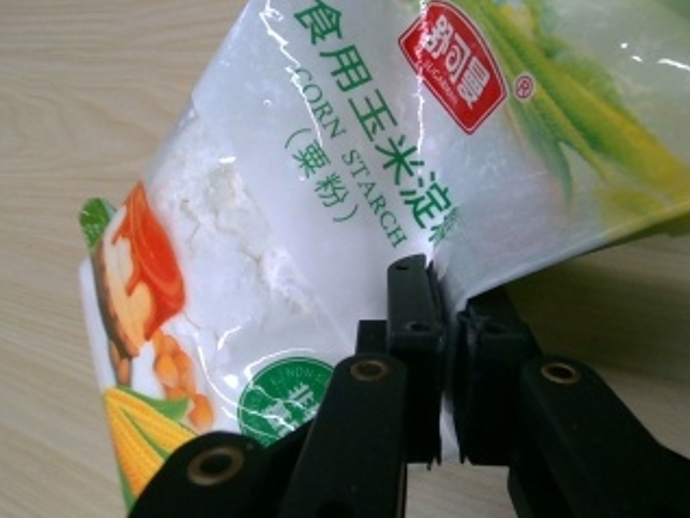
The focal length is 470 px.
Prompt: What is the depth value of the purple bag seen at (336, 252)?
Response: I don't see a purple bag.

Prompt: How far do you reckon the spot at pixel (277, 157) is from the corn starch bag seen at (342, 203)?
Response: About 3.0 cm.

Prompt: From the camera's viewpoint, is the spot at pixel (482, 401) closer in than the spot at pixel (105, 66)?
Response: Yes.

